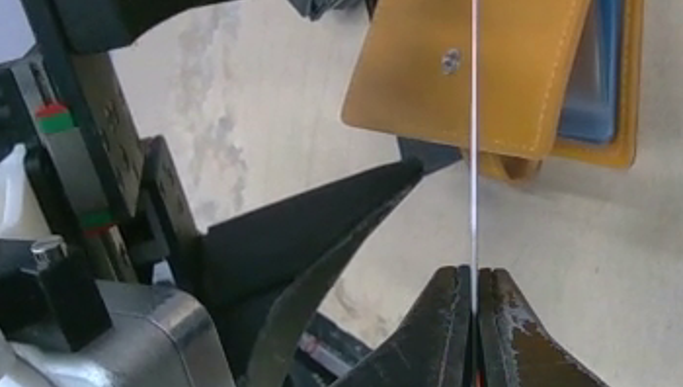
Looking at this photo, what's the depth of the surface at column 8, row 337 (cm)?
14.8
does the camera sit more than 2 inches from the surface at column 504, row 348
Yep
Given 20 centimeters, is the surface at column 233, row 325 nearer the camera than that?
Nope
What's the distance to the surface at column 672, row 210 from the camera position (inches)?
9.3
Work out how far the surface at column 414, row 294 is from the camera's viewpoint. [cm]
36.4
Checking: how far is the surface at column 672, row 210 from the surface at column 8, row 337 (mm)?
174
